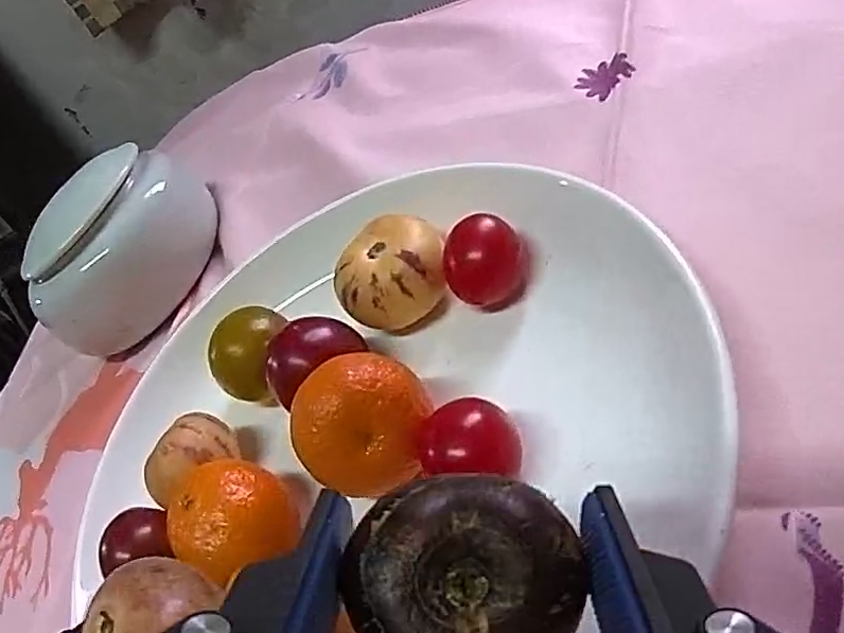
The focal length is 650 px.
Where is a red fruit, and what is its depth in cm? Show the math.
Position in the image: (480, 248)
Edges: (485, 213), (485, 308)
Span in the image = 308 - 213 = 95 px
Real span ≈ 3.3 cm
Depth = focal length * real span / span in the image = 650 * 3.3 / 95 = 22.6 cm
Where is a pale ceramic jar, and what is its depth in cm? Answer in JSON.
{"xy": [127, 233], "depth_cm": 32.6}
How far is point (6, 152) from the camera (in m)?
1.07
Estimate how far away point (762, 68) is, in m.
0.24
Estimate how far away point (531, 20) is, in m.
0.34
